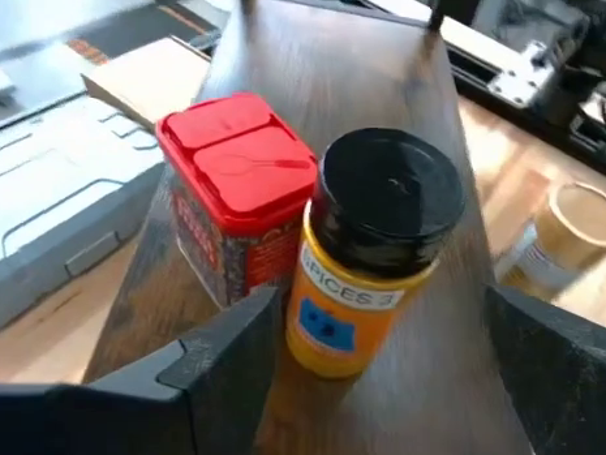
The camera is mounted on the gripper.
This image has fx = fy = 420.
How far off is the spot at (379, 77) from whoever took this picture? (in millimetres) 346
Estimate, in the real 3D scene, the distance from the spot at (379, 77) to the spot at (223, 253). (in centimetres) 24.8
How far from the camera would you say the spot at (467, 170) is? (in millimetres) 291
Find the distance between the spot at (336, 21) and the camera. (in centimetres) 39.7
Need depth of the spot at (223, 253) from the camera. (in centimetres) 15.9
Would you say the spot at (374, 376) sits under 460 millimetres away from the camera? yep
